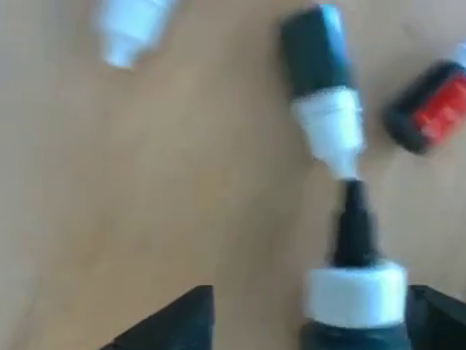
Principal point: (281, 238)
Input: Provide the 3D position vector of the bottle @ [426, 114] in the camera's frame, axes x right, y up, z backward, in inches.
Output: (1.7, 1.4, -5.0)
